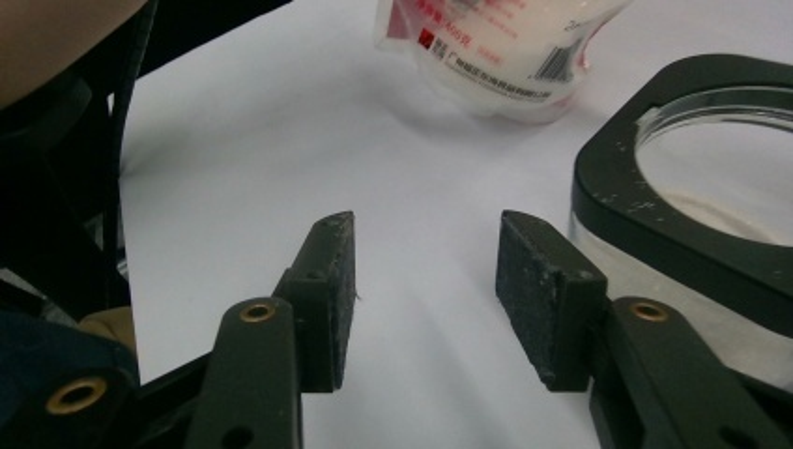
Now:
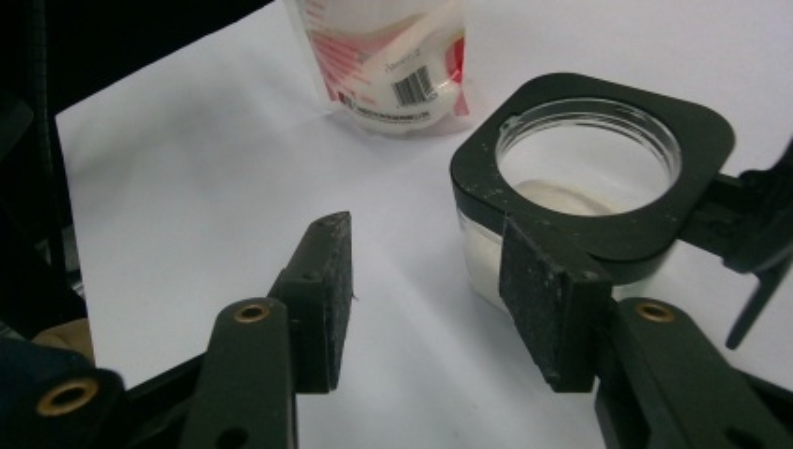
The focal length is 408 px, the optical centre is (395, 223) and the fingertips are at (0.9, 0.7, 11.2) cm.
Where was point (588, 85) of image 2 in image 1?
[756, 69]
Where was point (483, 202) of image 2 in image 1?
[626, 219]
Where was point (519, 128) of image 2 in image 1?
[659, 122]
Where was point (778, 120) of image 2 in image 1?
out of view
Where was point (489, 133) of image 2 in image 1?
[623, 129]
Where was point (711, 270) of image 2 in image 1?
out of view
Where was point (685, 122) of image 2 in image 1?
out of view
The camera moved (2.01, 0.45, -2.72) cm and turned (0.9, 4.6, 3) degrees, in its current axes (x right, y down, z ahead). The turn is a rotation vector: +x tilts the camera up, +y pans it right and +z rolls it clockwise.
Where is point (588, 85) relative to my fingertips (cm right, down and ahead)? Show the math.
Same point in image 1: (756, 69)
Lens distortion: small
Corrected for the turn = (756, 69) rotated by (-0.9, -4.6, -3) degrees = (692, 69)
Disparity in x = 692 - 588 = 104 px
Pixels from centre = 692 - 395 = 297 px
Depth = (focal length * move right - pixels from centre * move ahead) / disparity = (408 * 2.01 - 297 * (-2.72)) / 104 = (820.08 - (-807.84)) / 104 = 1627.92 / 104 = 15.7 cm
Right of the camera = (x - centre x) * depth / focal length = (588 - 395) * 15.7 / 408 = 7.4 cm
Down from the camera = (y - centre y) * depth / focal length = (85 - 223) * 15.7 / 408 = -5.3 cm
From the fingertips = (right, down, depth) - fingertips = (7.4, -5.3, 15.7) - (0.9, 0.7, 11.2) = (6.5, -6.0, 4.5) cm
Would the fingertips close on that exact spot? no
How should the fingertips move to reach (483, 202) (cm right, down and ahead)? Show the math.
Same point in image 1: (626, 219)
Lens distortion: small
Corrected for the turn = (626, 219) rotated by (-0.9, -4.6, -3) degrees = (584, 215)
Disparity in x = 584 - 483 = 101 px
Pixels from centre = 584 - 395 = 189 px
Depth = (focal length * move right - pixels from centre * move ahead) / disparity = (408 * 2.01 - 189 * (-2.72)) / 101 = (820.08 - (-514.08)) / 101 = 1334.16 / 101 = 13.2 cm
Right of the camera = (x - centre x) * depth / focal length = (483 - 395) * 13.2 / 408 = 2.8 cm
Down from the camera = (y - centre y) * depth / focal length = (202 - 223) * 13.2 / 408 = -0.7 cm
From the fingertips = (right, down, depth) - fingertips = (2.8, -0.7, 13.2) - (0.9, 0.7, 11.2) = (1.9, -1.4, 2.0) cm
Would the fingertips close on that exact spot? no
